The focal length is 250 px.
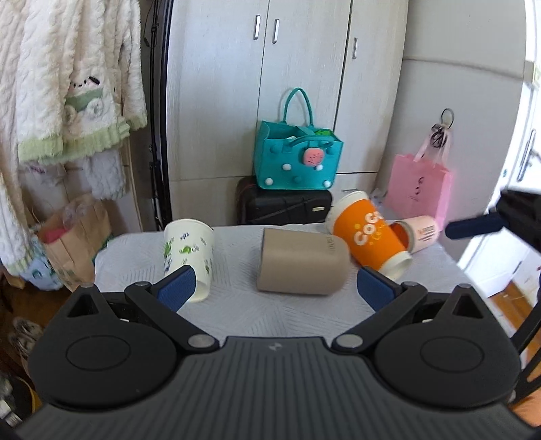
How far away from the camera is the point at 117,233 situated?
1.09 metres

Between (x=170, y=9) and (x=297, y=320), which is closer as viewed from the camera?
(x=297, y=320)

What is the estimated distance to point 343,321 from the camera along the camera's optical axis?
277mm

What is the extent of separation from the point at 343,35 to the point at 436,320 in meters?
1.11

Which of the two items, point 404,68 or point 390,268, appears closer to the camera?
point 390,268

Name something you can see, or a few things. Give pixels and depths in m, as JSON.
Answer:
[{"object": "teal bag", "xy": [298, 162], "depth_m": 0.856}, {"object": "tan cup", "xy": [301, 266], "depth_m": 0.274}, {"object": "white-clothed table", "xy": [298, 315], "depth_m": 0.280}, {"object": "pink bag", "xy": [419, 184], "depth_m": 0.934}, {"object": "orange cup", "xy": [369, 237], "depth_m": 0.341}, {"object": "black case", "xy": [284, 205], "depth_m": 0.904}]

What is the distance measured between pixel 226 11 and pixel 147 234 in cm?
79.2

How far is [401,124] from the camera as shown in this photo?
1.11 metres

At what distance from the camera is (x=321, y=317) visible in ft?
0.92

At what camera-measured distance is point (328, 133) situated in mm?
954

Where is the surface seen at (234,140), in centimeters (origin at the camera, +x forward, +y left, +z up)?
(94.6, 15.0, 26.5)

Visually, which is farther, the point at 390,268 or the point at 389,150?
the point at 389,150

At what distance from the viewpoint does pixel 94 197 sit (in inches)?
32.41

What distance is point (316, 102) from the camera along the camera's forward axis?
38.24 inches

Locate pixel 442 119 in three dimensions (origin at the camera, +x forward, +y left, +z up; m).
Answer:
(0.850, -0.720, 0.381)

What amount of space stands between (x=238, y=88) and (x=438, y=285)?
860 mm

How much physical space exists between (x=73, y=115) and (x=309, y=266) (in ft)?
1.96

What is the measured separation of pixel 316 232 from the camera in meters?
0.44
